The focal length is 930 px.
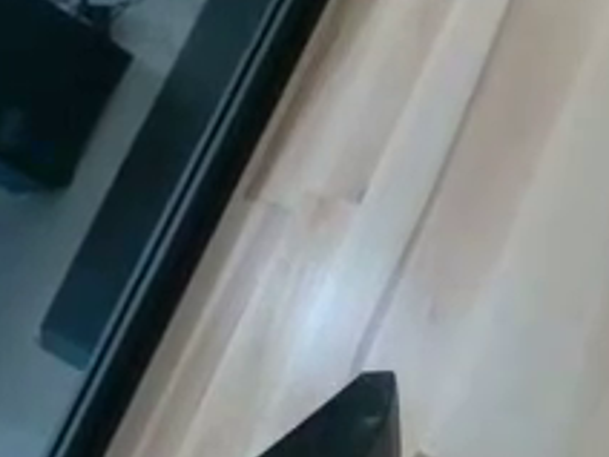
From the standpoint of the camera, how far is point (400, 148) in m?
0.40

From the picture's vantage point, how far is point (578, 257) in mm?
309

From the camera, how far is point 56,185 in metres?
2.74

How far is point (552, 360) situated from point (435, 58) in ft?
0.55

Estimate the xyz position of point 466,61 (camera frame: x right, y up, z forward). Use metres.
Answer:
(0.071, 0.072, 0.398)

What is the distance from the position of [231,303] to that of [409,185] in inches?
4.26

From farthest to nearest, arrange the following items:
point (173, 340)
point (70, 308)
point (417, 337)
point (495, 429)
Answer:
1. point (70, 308)
2. point (173, 340)
3. point (417, 337)
4. point (495, 429)

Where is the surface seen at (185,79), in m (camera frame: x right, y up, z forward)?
(-0.295, 0.387, 2.506)

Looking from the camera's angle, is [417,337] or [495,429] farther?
[417,337]

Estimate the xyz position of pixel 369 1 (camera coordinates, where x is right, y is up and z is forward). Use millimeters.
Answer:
(34, 114, 472)

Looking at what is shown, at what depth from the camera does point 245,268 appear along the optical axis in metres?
0.45

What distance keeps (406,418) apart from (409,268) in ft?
0.20

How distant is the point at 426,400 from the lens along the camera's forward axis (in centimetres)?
33.2

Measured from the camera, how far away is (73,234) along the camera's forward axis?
8.566 feet

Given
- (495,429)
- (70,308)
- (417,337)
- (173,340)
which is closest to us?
(495,429)

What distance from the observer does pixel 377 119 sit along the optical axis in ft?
1.39

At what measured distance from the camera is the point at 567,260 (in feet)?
1.02

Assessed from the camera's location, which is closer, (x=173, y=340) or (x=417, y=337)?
(x=417, y=337)

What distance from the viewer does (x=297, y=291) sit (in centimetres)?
41.2

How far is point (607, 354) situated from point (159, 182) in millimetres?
2124

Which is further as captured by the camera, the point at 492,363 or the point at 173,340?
the point at 173,340

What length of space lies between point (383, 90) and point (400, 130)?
0.03 metres

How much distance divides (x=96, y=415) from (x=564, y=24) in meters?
0.28
